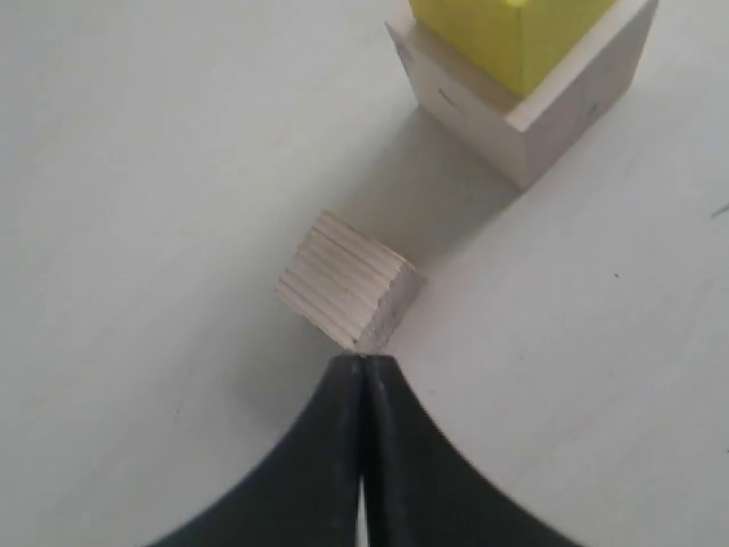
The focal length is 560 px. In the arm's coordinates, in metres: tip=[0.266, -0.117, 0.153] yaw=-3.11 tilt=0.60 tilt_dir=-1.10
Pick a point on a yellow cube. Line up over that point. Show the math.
Yellow cube: pixel (517, 40)
Spot straight below the gripper: (461, 370)
Error right in the image ≈ 0.033 m
Error up in the image ≈ 0.108 m
Image right, in the arm's axes = (cos(yaw), sin(yaw)) = (cos(-3.11), sin(-3.11)) = (-1.000, -0.032)
Image up, in the arm's axes = (-sin(yaw), cos(yaw)) = (0.032, -1.000)
Move = error right × image right + error up × image up = 0.033 × (-1.000, -0.032) + 0.108 × (0.032, -1.000) = (-0.030, -0.109) m
Goal = tip + move = (0.266, -0.117) + (-0.030, -0.109) = (0.236, -0.226) m
Length of the move = √((-0.030)² + (-0.109)²) = 0.113 m
Lined up to begin with (within 0.02 m)? 0.113 ≥ 0.02, so no
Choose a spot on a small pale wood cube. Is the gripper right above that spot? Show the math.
Small pale wood cube: pixel (345, 282)
Spot straight below the gripper: (461, 370)
Error right in the image ≈ -0.048 m
Error up in the image ≈ 0.041 m
Image right, in the arm's axes = (cos(yaw), sin(yaw)) = (cos(-3.11), sin(-3.11)) = (-1.000, -0.032)
Image up, in the arm's axes = (-sin(yaw), cos(yaw)) = (0.032, -1.000)
Move = error right × image right + error up × image up = -0.048 × (-1.000, -0.032) + 0.041 × (0.032, -1.000) = (0.049, -0.039) m
Goal = tip + move = (0.266, -0.117) + (0.049, -0.039) = (0.315, -0.156) m
Length of the move = √(0.049² + (-0.039)²) = 0.063 m
Lined up (within 0.02 m)? 0.063 ≥ 0.02, so no
